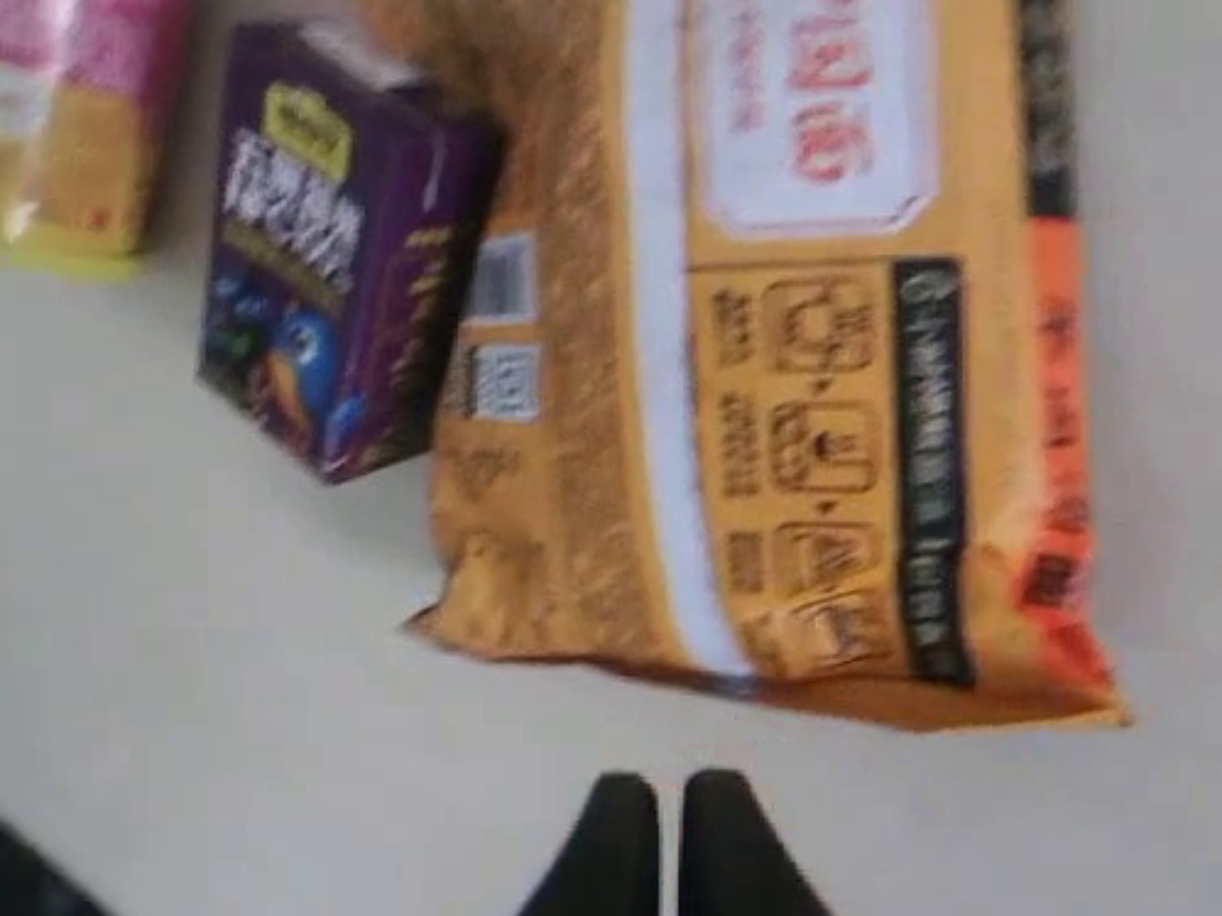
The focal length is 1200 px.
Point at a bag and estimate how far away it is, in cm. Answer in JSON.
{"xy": [762, 442], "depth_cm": 20.8}
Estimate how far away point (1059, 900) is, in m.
0.237
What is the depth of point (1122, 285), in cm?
22.1
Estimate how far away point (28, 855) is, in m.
0.395
